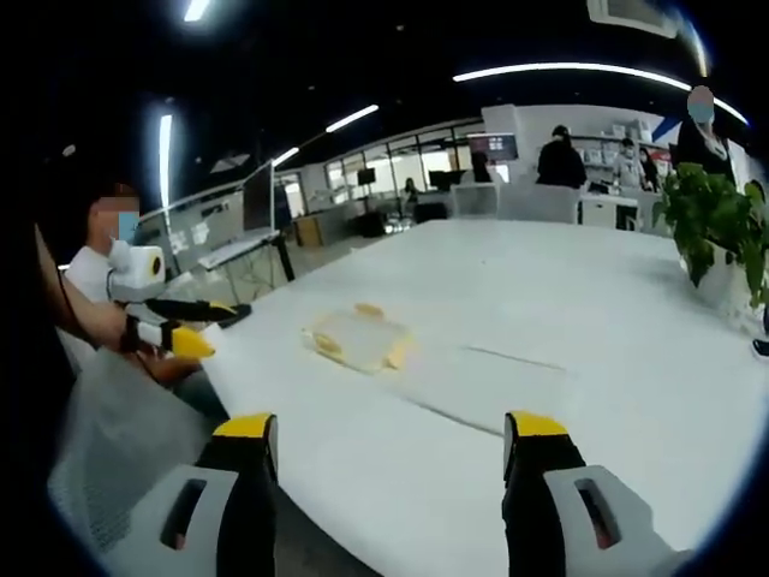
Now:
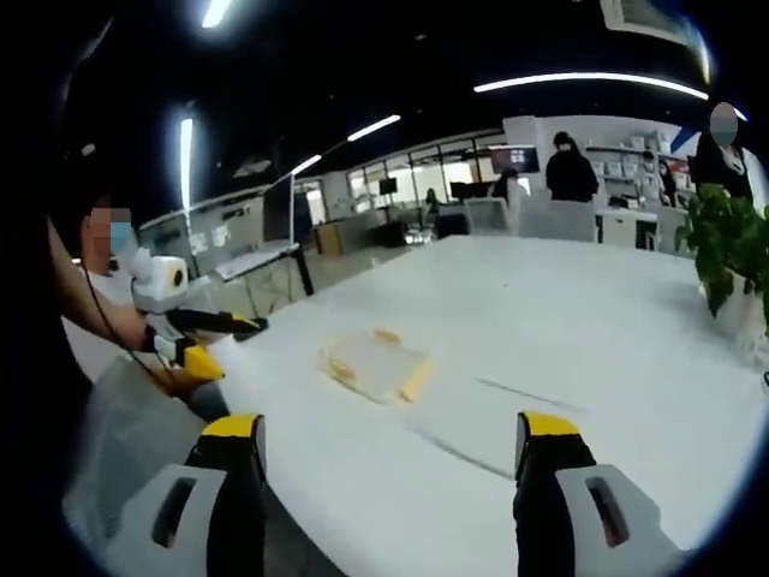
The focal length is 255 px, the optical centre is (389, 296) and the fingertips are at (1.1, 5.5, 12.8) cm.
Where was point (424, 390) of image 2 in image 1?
[409, 358]
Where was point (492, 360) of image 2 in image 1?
[475, 328]
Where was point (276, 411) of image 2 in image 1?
[264, 389]
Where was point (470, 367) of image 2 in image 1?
[454, 336]
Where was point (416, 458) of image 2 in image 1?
[405, 422]
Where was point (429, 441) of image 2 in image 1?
[417, 406]
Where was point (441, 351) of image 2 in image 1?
[424, 324]
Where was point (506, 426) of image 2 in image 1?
[494, 388]
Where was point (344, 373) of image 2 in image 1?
[329, 347]
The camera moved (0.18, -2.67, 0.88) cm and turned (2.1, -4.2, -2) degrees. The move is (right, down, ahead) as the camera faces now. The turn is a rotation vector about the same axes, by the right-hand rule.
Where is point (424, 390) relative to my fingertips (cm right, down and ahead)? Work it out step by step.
In image 1: (409, 358)
Lens distortion: too large to triangulate
Estimated depth ≈ 31.0 cm
Right of the camera ≈ 4.5 cm
Down from the camera ≈ 12.1 cm
Offset = (right, down, depth) - fingertips = (4.5, 12.1, 31.0) - (1.1, 5.5, 12.8) = (3.4, 6.6, 18.2) cm
Between the fingers? no
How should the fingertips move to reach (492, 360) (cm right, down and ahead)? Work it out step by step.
In image 1: (475, 328)
Lens distortion: too large to triangulate
Estimated depth ≈ 33.7 cm
Right of the camera ≈ 14.8 cm
Down from the camera ≈ 9.1 cm
Offset = (right, down, depth) - fingertips = (14.8, 9.1, 33.7) - (1.1, 5.5, 12.8) = (13.7, 3.6, 20.9) cm
Between the fingers? no
